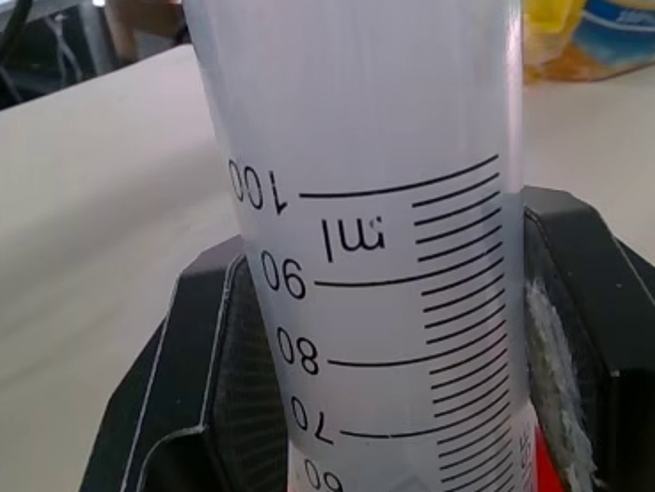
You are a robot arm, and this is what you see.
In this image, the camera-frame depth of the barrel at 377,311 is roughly 3 in.
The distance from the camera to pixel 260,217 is 3 in.
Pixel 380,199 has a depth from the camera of 3 in.
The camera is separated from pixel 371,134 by 3 in.
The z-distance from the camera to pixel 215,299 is 3 in.
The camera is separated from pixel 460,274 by 3 in.
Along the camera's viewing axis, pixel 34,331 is 12 in out.
